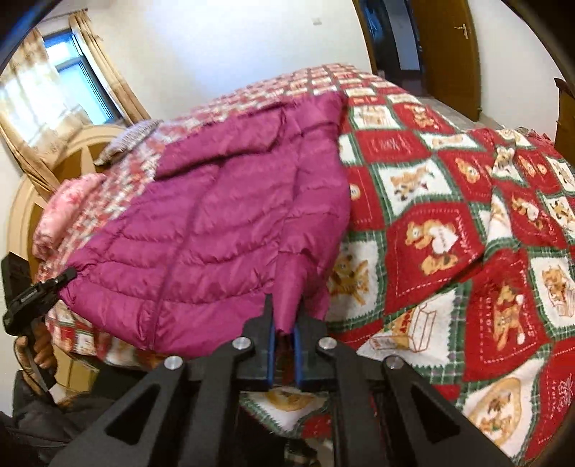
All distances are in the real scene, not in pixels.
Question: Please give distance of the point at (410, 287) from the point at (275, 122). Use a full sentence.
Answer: Measured in 3D, the distance from the point at (410, 287) to the point at (275, 122) is 32.5 cm.

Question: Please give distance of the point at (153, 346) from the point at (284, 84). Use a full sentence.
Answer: Measured in 3D, the distance from the point at (153, 346) to the point at (284, 84) is 99.5 cm.

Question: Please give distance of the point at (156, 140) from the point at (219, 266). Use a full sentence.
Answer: Measured in 3D, the distance from the point at (156, 140) to the point at (219, 266) is 107.4 cm.

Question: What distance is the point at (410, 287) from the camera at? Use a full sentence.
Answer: Measured from the camera, the point at (410, 287) is 12.8 cm away.

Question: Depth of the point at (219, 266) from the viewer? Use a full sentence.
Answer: The point at (219, 266) has a depth from the camera of 21.0 cm.

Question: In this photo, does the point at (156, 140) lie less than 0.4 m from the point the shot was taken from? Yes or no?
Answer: no

